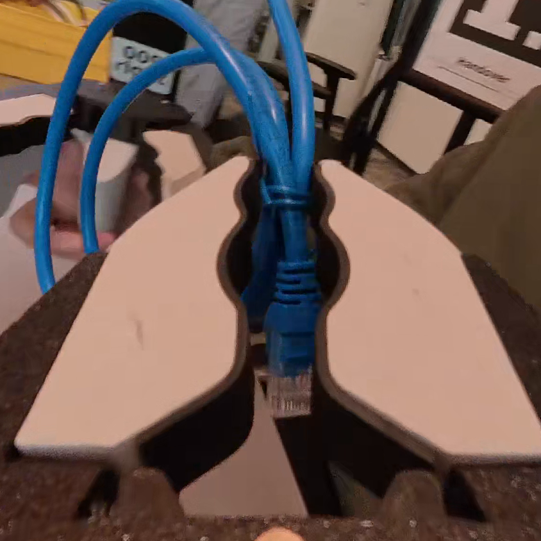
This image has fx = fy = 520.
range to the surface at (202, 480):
329 mm
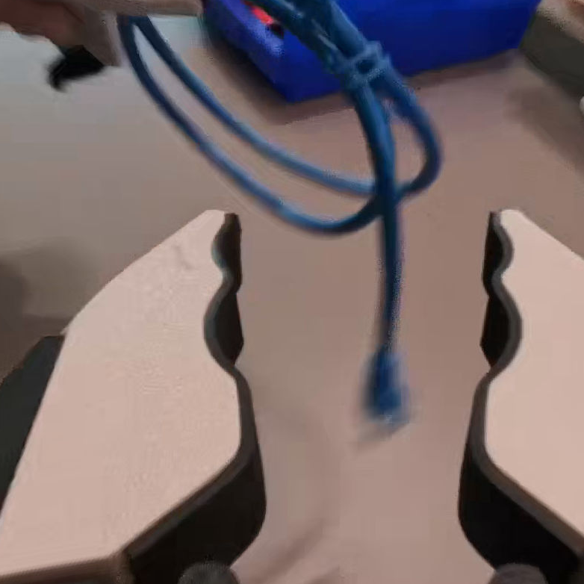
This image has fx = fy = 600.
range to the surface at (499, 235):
112 mm
